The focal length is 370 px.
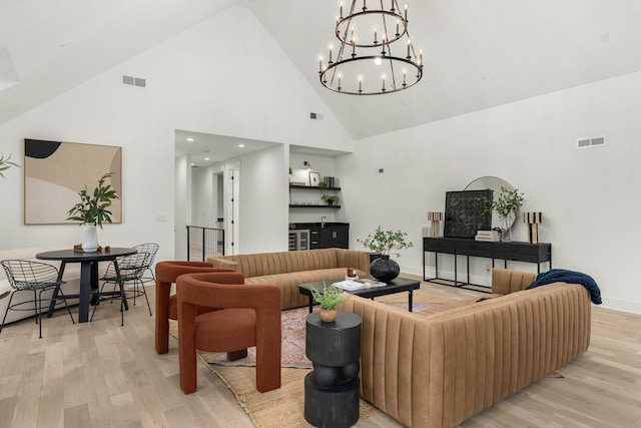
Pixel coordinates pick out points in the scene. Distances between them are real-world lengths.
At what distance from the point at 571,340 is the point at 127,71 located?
22.6 ft

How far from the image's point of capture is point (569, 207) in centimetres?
537

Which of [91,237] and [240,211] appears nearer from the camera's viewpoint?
[91,237]

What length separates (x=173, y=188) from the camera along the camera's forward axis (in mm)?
6477

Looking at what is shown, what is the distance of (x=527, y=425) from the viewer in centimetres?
221

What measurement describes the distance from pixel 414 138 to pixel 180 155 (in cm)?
597

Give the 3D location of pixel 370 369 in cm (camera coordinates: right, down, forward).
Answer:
(31, 98, 232)

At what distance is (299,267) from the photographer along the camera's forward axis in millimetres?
5441

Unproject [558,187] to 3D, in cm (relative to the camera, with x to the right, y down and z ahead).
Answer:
(356, -39, 548)

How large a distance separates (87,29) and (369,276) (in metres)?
4.20

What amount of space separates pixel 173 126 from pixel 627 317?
23.8ft

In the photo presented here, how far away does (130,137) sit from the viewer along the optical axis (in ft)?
20.0

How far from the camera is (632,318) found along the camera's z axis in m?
4.52

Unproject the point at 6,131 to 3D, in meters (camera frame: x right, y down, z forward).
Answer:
(-4.42, -1.16, 5.16)

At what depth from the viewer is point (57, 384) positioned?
2717mm

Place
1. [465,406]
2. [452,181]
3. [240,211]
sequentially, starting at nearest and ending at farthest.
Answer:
[465,406]
[452,181]
[240,211]

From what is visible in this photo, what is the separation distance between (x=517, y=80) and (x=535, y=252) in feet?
8.56

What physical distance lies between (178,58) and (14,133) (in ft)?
9.01

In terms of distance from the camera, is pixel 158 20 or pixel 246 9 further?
pixel 246 9

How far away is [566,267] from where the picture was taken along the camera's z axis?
5.38m

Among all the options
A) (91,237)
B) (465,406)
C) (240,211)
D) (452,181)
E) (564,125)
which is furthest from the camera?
(240,211)

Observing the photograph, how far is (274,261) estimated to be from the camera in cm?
522

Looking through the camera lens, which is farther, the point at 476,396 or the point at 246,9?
the point at 246,9
